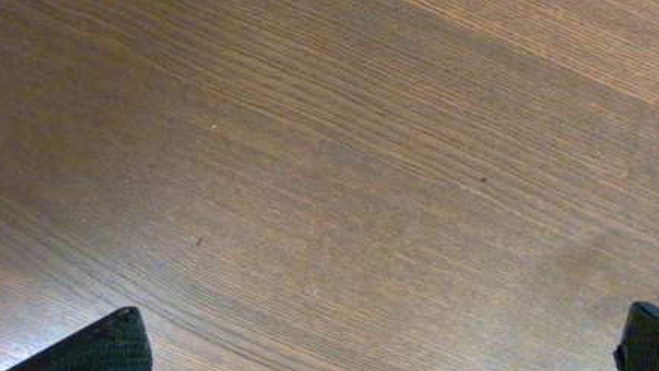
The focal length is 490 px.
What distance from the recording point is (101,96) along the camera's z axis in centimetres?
36.1

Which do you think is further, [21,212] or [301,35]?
[21,212]

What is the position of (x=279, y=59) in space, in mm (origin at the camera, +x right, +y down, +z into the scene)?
(-34, -87, 340)

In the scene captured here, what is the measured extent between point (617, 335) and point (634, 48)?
19.7cm

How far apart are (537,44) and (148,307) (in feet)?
1.074

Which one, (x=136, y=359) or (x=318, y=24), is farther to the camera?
(x=318, y=24)

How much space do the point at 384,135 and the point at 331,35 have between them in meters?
0.078

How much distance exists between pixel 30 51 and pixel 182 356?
242 mm

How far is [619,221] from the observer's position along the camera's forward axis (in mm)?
311

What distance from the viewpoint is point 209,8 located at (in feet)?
1.132

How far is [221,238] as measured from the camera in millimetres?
354

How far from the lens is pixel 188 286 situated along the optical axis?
0.360 metres

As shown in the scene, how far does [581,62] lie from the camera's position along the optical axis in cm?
30.9

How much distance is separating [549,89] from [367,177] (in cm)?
13.8

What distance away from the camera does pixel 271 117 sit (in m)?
0.343

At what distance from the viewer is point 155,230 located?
36.1 centimetres

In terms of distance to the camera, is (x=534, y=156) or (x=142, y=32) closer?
(x=534, y=156)

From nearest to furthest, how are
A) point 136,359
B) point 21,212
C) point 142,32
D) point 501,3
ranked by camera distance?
point 136,359 → point 501,3 → point 142,32 → point 21,212

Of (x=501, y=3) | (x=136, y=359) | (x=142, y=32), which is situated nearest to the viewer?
(x=136, y=359)

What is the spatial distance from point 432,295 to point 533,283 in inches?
2.73

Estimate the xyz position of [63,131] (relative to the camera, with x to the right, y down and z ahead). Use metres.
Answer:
(-0.186, -0.039, 0.367)

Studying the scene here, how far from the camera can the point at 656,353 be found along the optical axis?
79 mm

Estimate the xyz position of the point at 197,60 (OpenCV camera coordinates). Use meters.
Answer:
(-0.090, -0.087, 0.349)
